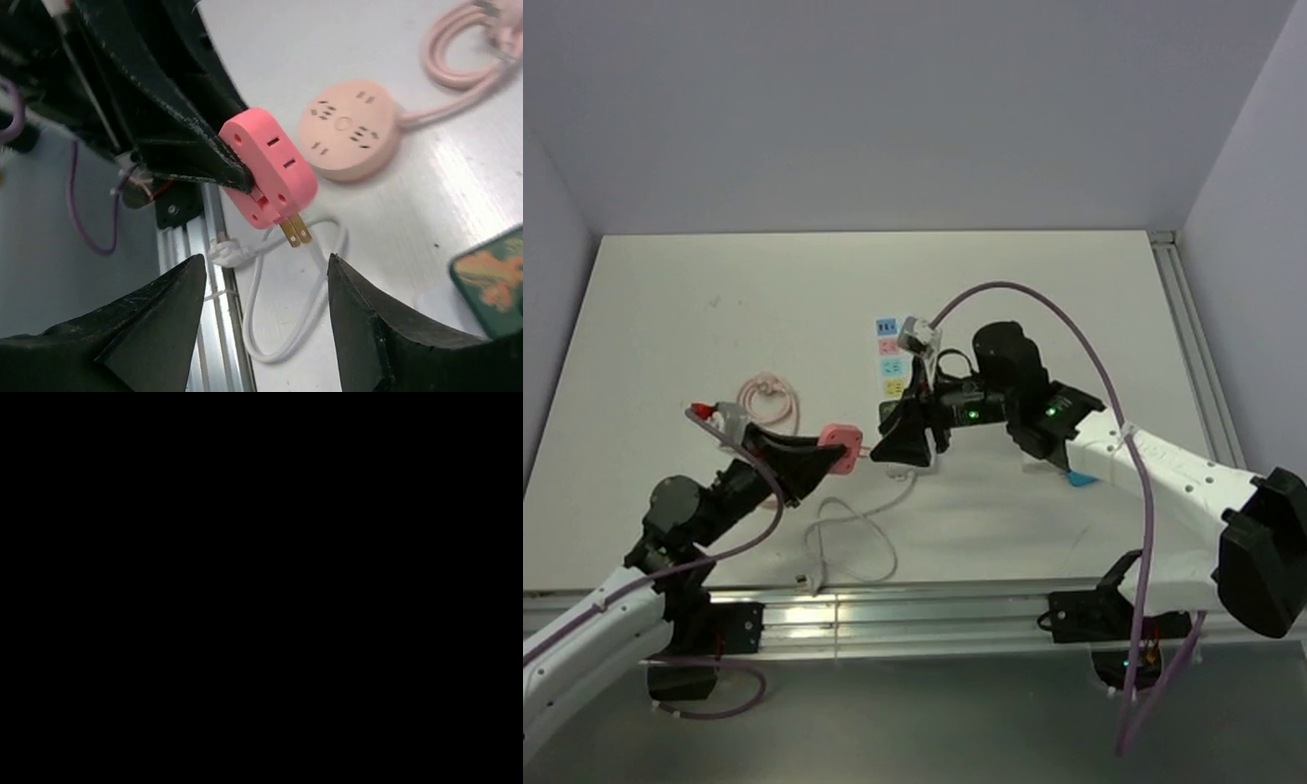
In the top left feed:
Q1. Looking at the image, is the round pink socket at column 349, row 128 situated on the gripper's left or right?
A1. Right

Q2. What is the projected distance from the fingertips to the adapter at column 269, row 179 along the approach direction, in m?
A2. Approximately 0.045 m

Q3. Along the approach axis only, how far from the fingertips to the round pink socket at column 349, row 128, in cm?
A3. Approximately 21.0 cm

